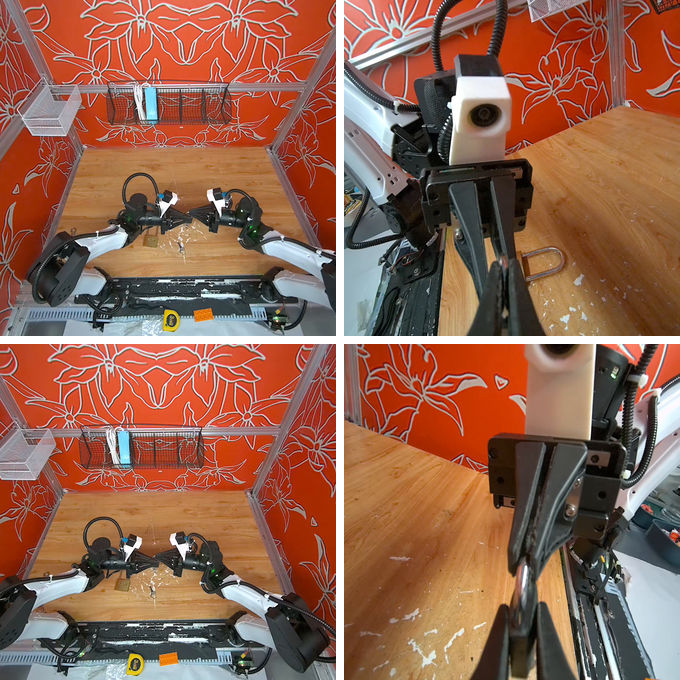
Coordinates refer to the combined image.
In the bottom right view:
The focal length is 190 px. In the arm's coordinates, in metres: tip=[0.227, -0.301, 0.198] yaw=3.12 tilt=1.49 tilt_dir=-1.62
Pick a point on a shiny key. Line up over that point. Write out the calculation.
Shiny key: pixel (522, 579)
Spot straight below the gripper: (518, 614)
Error right in the picture: about -0.007 m (as if seen from straight overhead; perspective puts the point's pixel right of the landing spot)
Error up in the picture: about -0.002 m
Picture right, in the arm's axes = (cos(yaw), sin(yaw)) = (cos(3.12), sin(3.12)) = (-1.000, 0.022)
Picture up, in the arm's axes = (-sin(yaw), cos(yaw)) = (-0.022, -1.000)
Move = error right * picture right + error up * picture up = -0.007 * (-1.000, 0.022) + (-0.002) * (-0.022, -1.000) = (0.007, 0.002) m
New position = tip + move = (0.227, -0.301) + (0.007, 0.002) = (0.234, -0.299) m
Distance to move = sqrt(0.007^2 + 0.002^2) = 0.007 m
Lined up to begin with (within 0.02 m)? 0.007 < 0.02, so yes
